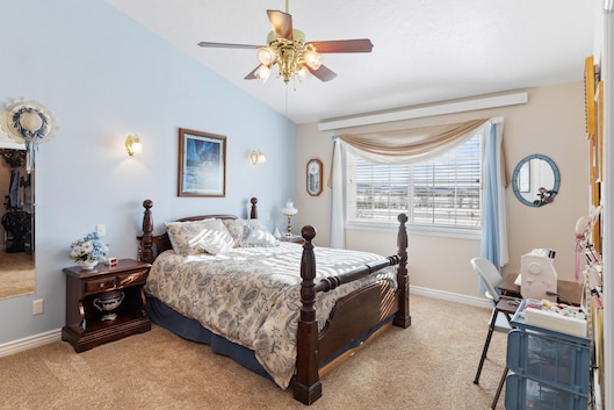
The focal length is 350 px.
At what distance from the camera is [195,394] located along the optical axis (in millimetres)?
2289

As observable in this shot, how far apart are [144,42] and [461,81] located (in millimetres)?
3342

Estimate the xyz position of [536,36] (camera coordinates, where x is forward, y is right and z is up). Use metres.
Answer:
(2.94, 1.87, 1.38)

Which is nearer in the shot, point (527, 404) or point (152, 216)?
point (527, 404)

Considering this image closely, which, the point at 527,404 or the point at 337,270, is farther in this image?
the point at 337,270

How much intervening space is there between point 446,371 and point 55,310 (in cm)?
327

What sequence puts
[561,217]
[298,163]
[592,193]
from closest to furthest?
[592,193] → [561,217] → [298,163]

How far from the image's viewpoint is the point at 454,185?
4.30 m

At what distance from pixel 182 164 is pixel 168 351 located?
6.52 ft

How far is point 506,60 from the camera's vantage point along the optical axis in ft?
10.9

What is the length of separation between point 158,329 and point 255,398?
152cm

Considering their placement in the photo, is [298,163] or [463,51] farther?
[298,163]

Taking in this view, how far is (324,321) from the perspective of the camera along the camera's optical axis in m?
2.47

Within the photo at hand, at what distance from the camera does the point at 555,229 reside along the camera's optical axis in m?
3.67

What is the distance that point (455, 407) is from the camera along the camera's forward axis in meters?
2.25

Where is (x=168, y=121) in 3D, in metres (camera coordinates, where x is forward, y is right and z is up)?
(3.79, -1.53, 0.92)

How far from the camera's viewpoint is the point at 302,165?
218 inches

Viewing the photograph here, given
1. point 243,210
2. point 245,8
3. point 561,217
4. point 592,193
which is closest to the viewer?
point 592,193

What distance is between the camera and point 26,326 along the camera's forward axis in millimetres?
2844

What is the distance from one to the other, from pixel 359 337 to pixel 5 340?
2.85 meters

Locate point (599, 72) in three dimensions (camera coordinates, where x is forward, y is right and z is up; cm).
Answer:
(197, 158, 72)

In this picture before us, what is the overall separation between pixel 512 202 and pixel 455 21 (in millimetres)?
2050

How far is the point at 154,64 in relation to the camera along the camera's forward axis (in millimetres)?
3617
